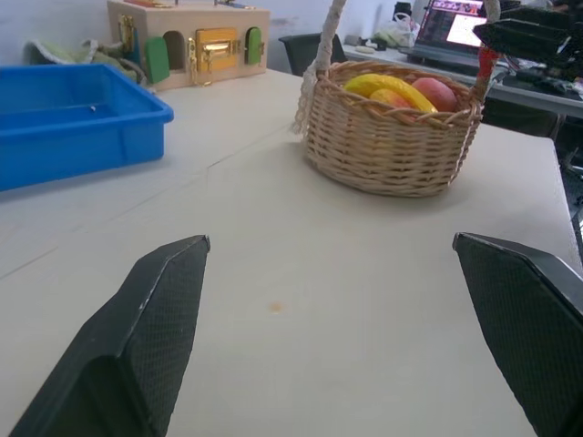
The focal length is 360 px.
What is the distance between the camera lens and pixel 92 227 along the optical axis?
1.018 feet

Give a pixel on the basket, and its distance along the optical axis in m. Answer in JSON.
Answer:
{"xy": [387, 137], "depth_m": 0.357}

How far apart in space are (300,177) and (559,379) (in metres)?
0.359

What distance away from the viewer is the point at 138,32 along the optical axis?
0.583 m

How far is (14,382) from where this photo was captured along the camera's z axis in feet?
0.635

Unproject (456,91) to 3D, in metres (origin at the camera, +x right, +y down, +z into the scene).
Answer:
(0.207, -0.161, 0.445)

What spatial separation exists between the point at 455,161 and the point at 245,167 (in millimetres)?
234

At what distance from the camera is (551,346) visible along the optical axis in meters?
0.065

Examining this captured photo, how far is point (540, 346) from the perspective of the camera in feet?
0.220

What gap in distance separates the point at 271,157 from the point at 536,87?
107.0cm

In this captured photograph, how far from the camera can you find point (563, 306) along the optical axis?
0.206 feet

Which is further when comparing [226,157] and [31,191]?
[226,157]

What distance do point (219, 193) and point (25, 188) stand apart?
0.184 meters

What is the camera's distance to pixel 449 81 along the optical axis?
0.454 metres

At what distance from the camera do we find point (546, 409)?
6.6 centimetres

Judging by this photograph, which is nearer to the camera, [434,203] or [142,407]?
[142,407]

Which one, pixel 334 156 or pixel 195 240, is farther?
pixel 334 156

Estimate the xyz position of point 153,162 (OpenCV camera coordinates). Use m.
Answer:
(-0.156, -0.066, 0.409)
